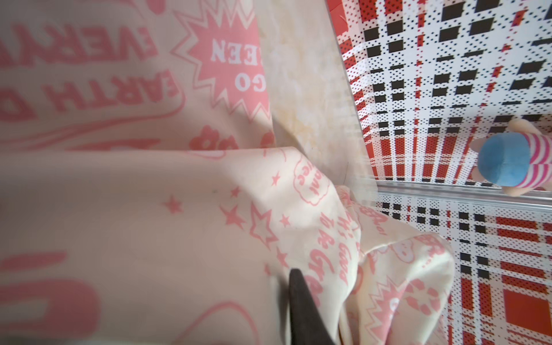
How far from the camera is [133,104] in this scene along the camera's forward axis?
0.257 ft

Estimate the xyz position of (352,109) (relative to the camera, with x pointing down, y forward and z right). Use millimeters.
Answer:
(-105, 359, 136)

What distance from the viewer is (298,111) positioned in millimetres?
197

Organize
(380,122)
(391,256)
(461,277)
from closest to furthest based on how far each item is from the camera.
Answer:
(391,256) → (380,122) → (461,277)

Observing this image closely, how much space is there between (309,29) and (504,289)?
72.4 cm

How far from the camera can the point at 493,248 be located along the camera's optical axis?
516 mm

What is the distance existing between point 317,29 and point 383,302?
0.873ft

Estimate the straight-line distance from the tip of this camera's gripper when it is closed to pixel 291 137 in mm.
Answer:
123

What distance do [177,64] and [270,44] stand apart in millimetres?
89

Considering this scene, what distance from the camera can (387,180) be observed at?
2.232 ft

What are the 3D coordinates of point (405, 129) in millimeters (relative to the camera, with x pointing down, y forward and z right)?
(-95, 474, 310)

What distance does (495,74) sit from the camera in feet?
1.02

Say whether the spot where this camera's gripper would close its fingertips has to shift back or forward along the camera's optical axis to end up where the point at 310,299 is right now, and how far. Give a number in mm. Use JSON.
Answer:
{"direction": "back", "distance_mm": 21}

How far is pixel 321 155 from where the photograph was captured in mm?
249

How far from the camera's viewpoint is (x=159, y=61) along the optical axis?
0.09 meters

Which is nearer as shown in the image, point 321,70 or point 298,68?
point 298,68

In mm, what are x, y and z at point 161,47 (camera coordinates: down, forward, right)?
(-51, 86, -52)

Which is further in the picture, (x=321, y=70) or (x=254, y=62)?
(x=321, y=70)

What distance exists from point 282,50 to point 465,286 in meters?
0.71

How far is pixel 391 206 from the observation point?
26.72 inches

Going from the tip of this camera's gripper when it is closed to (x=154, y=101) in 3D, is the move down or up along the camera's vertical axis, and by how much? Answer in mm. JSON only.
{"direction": "up", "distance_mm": 78}

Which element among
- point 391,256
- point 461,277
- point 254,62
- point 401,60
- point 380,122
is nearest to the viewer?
point 254,62

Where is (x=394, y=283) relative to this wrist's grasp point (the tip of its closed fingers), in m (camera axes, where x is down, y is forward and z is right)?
(0.041, 0.074, 0.100)

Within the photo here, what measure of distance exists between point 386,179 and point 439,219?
182 millimetres

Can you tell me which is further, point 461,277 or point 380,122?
point 461,277

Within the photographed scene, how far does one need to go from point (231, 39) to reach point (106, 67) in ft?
0.22

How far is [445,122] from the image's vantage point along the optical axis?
42.0 cm
